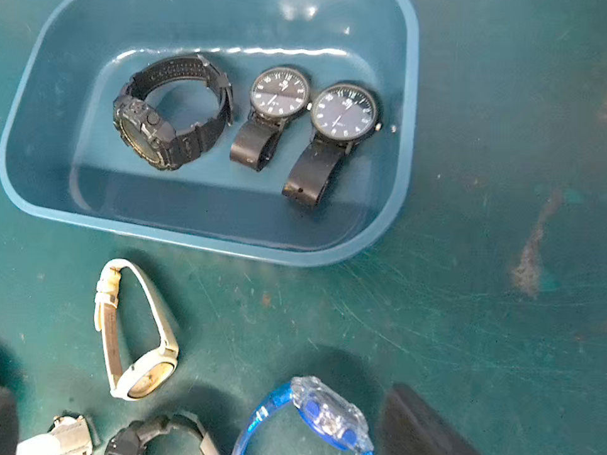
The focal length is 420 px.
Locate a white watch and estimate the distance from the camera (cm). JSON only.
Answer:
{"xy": [133, 330], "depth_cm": 26.7}

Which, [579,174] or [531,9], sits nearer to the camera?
[579,174]

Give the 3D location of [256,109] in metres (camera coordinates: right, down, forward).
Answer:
(-0.032, -0.074, 0.282)

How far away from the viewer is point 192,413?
9.79 inches

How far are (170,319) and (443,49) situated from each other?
24.3cm

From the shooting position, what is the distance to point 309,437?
250 millimetres

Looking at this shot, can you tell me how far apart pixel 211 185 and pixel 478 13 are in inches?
8.05

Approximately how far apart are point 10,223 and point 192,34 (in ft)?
0.656

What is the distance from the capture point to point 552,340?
10.20 inches

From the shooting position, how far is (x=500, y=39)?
11.96 inches

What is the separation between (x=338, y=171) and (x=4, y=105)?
0.296 meters

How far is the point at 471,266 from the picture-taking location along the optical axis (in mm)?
269

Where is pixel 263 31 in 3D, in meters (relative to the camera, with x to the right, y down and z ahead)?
(-0.029, -0.128, 0.291)

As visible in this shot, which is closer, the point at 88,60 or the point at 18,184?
the point at 18,184

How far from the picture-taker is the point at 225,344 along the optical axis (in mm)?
263

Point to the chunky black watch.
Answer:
(173, 114)

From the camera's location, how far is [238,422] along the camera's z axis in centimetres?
25.3

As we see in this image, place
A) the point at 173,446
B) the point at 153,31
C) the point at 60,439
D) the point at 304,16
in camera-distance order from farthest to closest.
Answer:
the point at 153,31
the point at 304,16
the point at 173,446
the point at 60,439

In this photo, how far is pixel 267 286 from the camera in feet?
0.889
